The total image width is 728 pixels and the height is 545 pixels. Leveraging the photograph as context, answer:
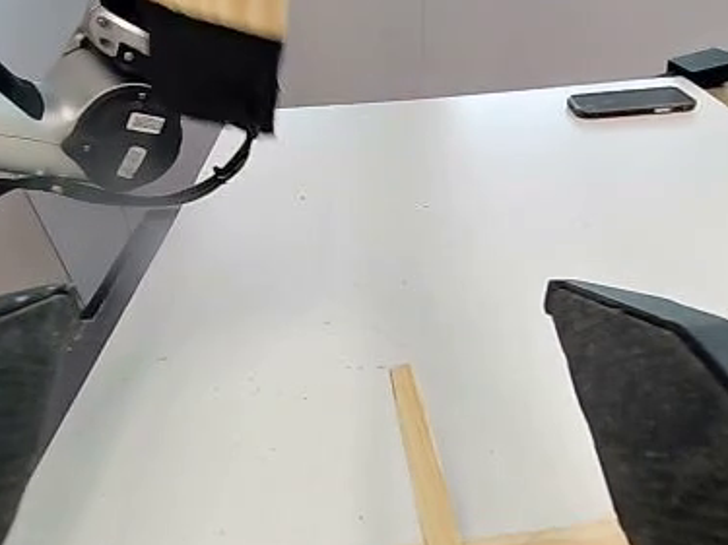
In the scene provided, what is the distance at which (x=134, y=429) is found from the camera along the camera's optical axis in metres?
0.395

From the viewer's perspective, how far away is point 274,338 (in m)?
0.478

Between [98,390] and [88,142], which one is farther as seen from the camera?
[98,390]

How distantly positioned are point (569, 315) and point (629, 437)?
0.076 ft

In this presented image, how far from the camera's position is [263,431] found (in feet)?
1.294

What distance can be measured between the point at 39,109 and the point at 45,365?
0.968ft

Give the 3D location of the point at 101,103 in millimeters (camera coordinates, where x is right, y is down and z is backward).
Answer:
(-152, -99, -330)

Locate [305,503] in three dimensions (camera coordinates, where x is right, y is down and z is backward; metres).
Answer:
(-0.035, 0.138, -0.349)

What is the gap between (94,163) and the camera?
1.144ft

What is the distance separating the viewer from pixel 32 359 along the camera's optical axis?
0.268 ft

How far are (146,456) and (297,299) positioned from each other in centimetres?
19.5

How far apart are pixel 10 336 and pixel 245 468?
318 mm

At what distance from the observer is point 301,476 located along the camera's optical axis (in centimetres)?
36.5

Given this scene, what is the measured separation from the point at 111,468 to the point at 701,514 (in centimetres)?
37.5

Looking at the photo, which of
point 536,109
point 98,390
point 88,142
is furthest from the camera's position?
point 536,109

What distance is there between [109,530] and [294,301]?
0.242 meters

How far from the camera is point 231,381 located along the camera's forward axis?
43.6cm

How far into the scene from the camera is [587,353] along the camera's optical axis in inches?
3.72

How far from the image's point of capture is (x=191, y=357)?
45.8 centimetres

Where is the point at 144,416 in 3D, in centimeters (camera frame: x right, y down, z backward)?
(-15.6, 10.2, -40.6)

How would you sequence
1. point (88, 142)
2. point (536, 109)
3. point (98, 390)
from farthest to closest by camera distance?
point (536, 109) > point (98, 390) > point (88, 142)
